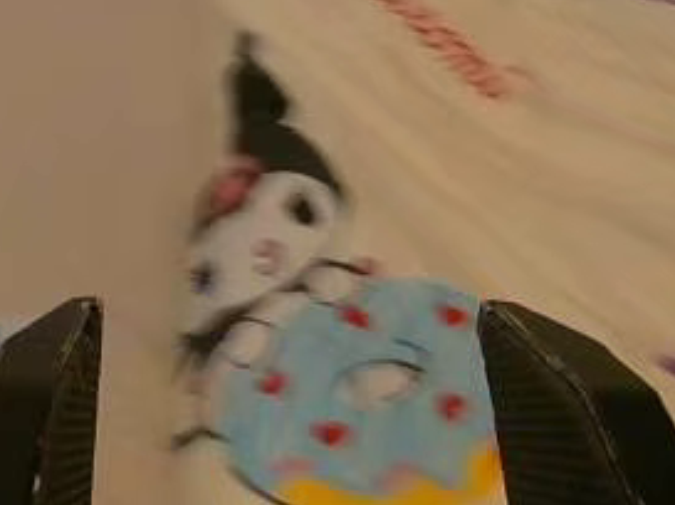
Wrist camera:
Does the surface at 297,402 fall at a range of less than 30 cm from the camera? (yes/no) No
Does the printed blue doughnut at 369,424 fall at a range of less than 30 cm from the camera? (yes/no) No
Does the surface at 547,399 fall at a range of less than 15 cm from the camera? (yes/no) Yes
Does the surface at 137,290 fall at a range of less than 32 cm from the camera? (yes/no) No
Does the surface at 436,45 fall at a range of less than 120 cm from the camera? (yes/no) Yes
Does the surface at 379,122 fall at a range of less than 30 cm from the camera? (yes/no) No
